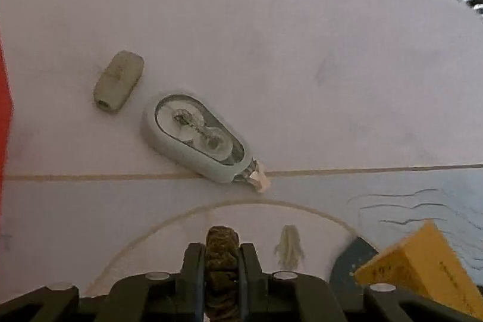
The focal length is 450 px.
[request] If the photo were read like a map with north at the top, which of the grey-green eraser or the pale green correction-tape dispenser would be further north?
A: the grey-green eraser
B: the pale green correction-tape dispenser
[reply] A
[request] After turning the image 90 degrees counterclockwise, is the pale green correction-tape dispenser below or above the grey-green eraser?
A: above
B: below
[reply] A
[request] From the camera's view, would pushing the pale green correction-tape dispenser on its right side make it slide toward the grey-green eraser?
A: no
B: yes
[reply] B
